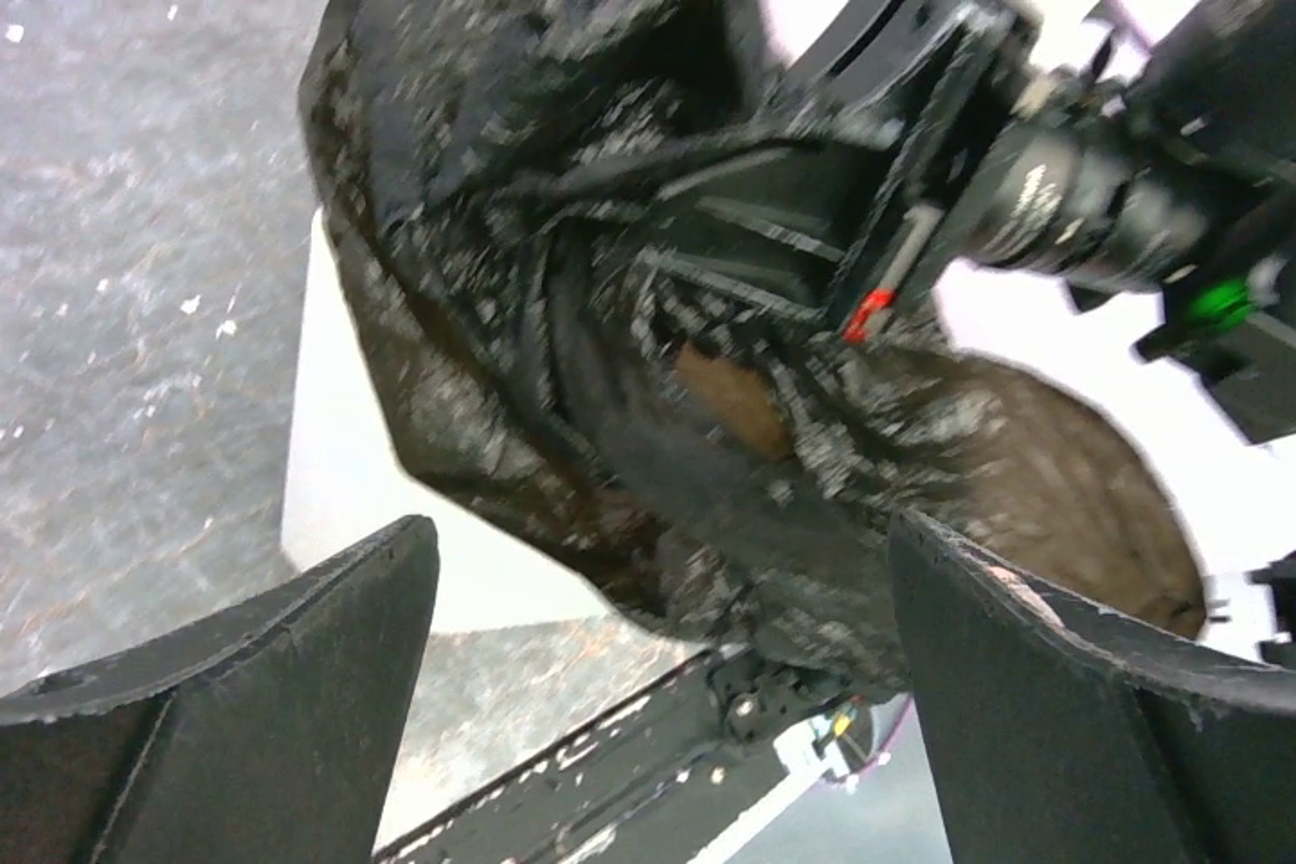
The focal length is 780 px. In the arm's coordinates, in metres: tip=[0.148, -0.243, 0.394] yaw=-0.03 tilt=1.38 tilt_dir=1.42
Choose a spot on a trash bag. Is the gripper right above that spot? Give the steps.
Trash bag: pixel (558, 90)
Spot straight below the gripper: (297, 720)
Gap right in the image ≈ -0.024 m, after correcting for the viewing angle (in raw pixels, the point is right of the landing spot)
Gap up in the image ≈ 0.114 m
Image right, in the arm's axes = (cos(yaw), sin(yaw)) = (cos(-0.03), sin(-0.03)) = (1.000, -0.030)
Image up, in the arm's axes = (-sin(yaw), cos(yaw)) = (0.030, 1.000)
Move = gap right × image right + gap up × image up = -0.024 × (1.000, -0.030) + 0.114 × (0.030, 1.000) = (-0.021, 0.115) m
Target = tip + move = (0.148, -0.243) + (-0.021, 0.115) = (0.127, -0.128) m
Distance to move = √((-0.021)² + 0.115²) = 0.117 m
Lined up (within 0.02 m)? 0.117 ≥ 0.02, so no
